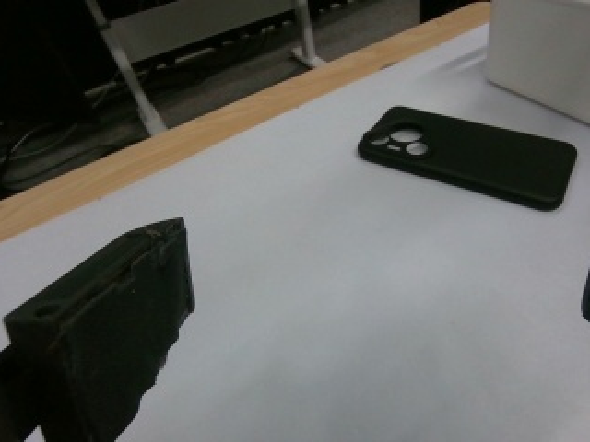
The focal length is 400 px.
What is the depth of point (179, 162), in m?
0.36
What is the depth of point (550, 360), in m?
0.21
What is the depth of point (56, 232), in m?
0.31
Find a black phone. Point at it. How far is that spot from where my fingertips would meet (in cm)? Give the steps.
Where the fingertips would meet: pixel (387, 244), depth: about 11.2 cm
Black phone: pixel (511, 164), depth: about 30.0 cm
Forward = object depth - fingertip depth = 30.0 - 11.2 = 18.8 cm
Right of the fingertips: about 11.2 cm
Down from the fingertips: about -4.9 cm
Straight-line distance = sqrt(forward^2 + right^2 + down^2) = sqrt(18.8^2 + 11.2^2 + (-4.9)^2) = 22.4 cm
